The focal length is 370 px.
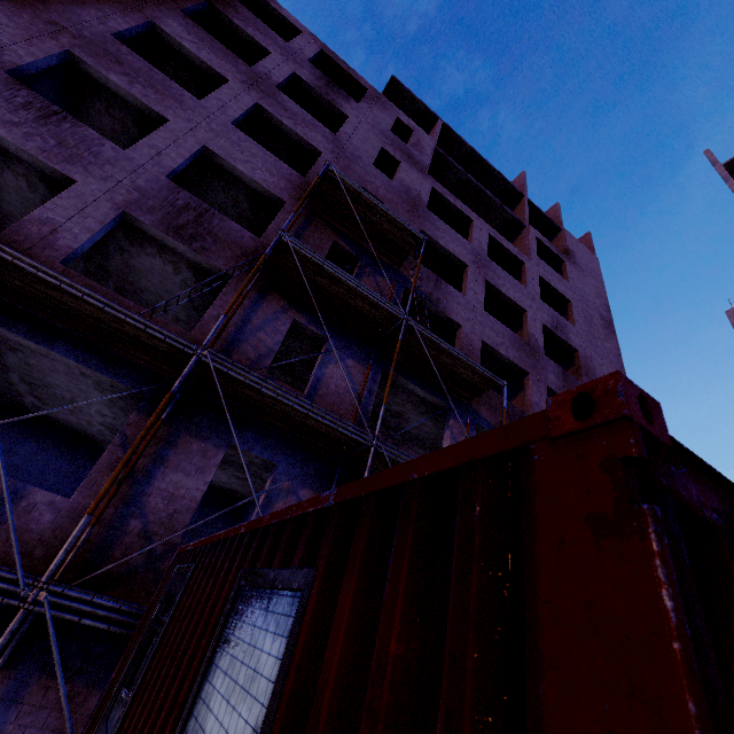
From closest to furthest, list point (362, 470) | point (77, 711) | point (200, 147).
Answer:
1. point (77, 711)
2. point (362, 470)
3. point (200, 147)

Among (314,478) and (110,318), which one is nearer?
(110,318)

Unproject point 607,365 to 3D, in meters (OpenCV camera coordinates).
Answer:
(13.64, -0.10, 20.83)

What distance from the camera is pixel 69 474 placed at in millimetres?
12656

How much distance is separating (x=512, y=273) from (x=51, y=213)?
21107mm

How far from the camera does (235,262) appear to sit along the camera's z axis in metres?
10.2

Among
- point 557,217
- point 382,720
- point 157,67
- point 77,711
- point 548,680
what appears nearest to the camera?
point 548,680

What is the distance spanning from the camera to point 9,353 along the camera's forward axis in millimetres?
8836

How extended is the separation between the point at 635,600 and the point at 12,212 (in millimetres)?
15745

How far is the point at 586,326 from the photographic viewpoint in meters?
21.6

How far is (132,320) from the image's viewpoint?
6410mm

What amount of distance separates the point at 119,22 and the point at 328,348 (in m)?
12.6

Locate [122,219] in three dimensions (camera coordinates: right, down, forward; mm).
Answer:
(-6208, -3736, 9305)

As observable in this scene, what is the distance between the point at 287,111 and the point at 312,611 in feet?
57.9

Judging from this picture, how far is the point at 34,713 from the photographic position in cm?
516

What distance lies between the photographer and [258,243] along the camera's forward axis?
36.0ft

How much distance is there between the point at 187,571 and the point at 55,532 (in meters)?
4.18

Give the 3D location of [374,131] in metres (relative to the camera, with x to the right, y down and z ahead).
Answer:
(0.36, -11.50, 17.91)

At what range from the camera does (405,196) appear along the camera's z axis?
55.2 feet

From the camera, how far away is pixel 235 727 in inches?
52.2

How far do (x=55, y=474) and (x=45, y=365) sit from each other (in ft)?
19.3

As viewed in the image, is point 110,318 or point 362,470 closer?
point 110,318

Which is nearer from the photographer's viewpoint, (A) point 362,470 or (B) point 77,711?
(B) point 77,711
